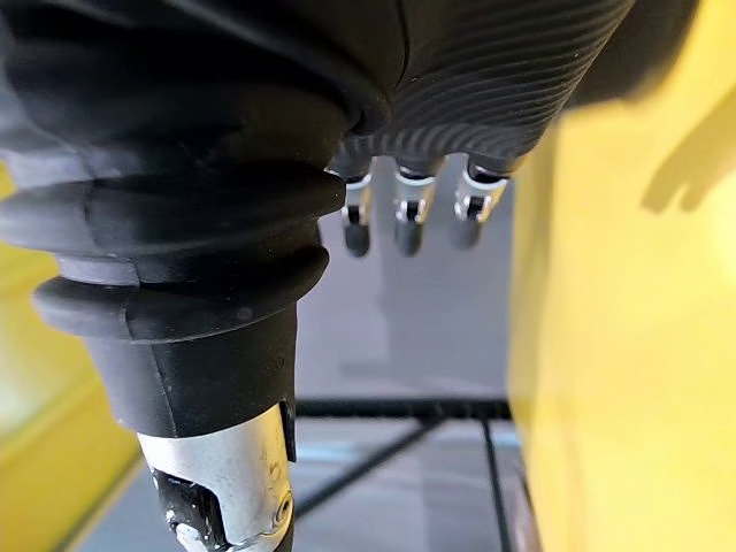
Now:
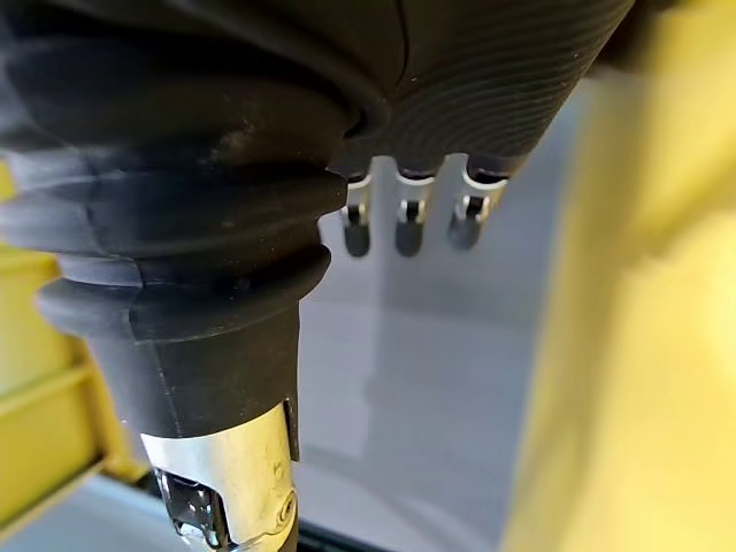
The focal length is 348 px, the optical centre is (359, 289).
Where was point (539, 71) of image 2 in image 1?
on the gripper
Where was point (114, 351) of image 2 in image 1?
on the gripper
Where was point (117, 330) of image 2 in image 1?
on the gripper
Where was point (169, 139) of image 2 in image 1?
on the gripper
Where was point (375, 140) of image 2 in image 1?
on the gripper
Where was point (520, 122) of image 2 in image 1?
on the gripper
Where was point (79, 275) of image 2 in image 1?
on the gripper
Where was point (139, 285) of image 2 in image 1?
on the gripper
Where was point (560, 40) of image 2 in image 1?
on the gripper
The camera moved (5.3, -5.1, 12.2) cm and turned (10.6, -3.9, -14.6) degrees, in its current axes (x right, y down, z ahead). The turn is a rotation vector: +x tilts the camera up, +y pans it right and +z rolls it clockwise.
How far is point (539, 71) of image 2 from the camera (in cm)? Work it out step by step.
In image 1: it moves with the camera, so can't triangulate
Estimated depth ≈ 6.8 cm
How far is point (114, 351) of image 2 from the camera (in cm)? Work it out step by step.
In image 1: it moves with the camera, so can't triangulate
Estimated depth ≈ 6.9 cm
